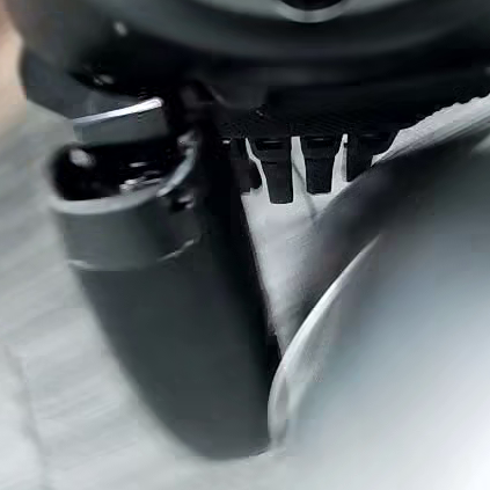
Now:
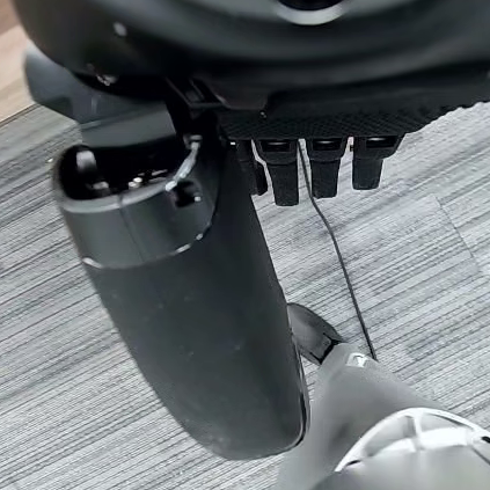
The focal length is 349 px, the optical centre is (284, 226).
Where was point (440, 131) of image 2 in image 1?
hidden
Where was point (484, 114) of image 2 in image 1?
hidden
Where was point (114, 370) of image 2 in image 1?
hidden
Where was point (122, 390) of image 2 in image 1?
hidden
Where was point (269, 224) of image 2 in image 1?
hidden
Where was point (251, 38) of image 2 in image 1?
on the gripper
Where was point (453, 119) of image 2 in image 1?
hidden
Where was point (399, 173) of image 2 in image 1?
hidden
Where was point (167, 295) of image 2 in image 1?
on the gripper
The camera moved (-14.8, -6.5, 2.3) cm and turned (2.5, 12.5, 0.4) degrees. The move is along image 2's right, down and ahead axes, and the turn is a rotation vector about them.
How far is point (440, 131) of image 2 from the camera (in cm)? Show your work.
Same point in image 1: hidden, so can't triangulate
Depth ≈ 58.8 cm
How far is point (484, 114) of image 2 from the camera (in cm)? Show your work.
Same point in image 1: hidden, so can't triangulate
Depth ≈ 58.6 cm
